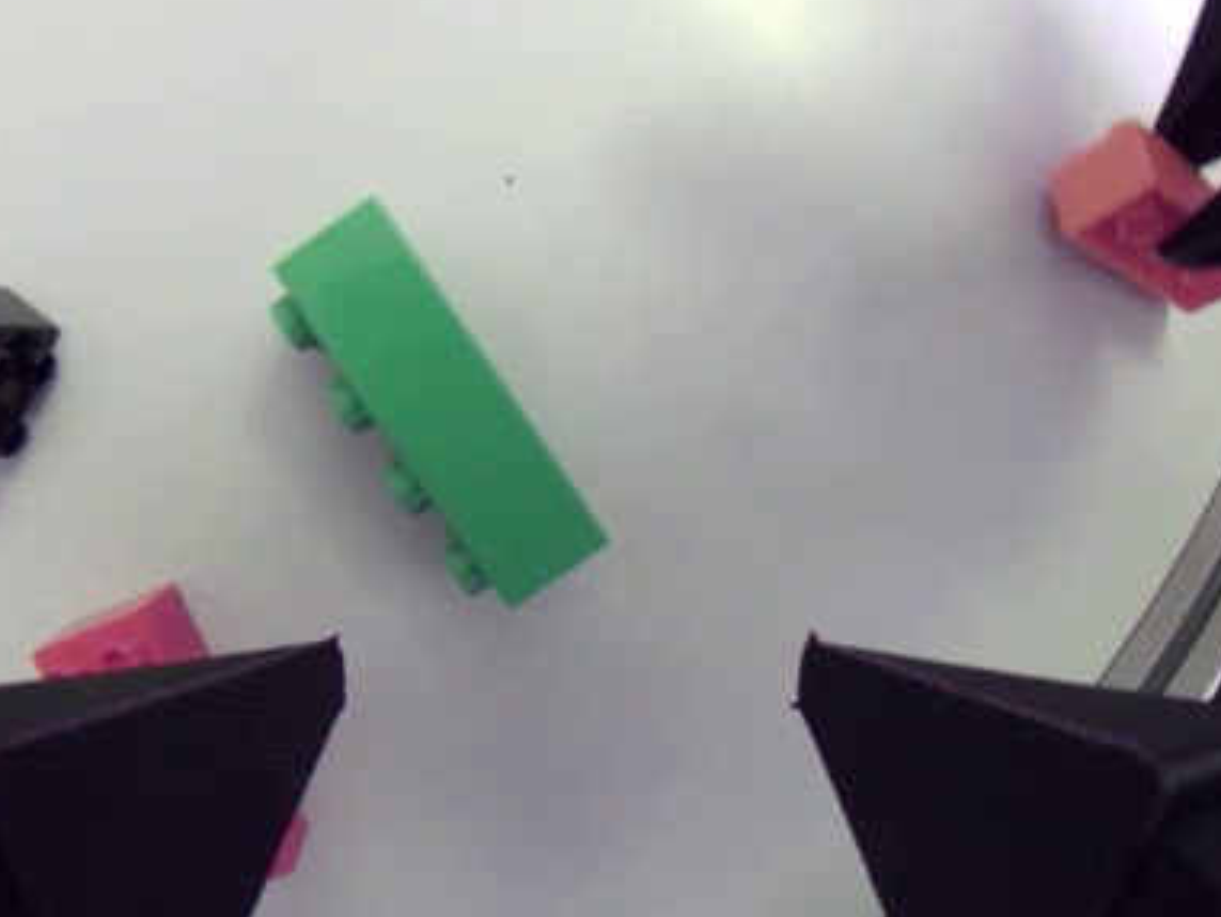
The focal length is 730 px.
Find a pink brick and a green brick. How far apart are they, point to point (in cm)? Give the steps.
Pink brick: pixel (1129, 190), depth ≈ 11.3 cm
Green brick: pixel (360, 312), depth ≈ 10.0 cm
Gap across the image ≈ 15.6 cm
Depth gap = 11.3 − 10.0 = 1.3 cm
Distance = √(gap across the image² + depth gap²) = √(15.6² + 1.3²) = 15.7 cm
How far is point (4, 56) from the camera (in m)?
0.11
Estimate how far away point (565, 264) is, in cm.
13.3
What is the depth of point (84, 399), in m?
0.12
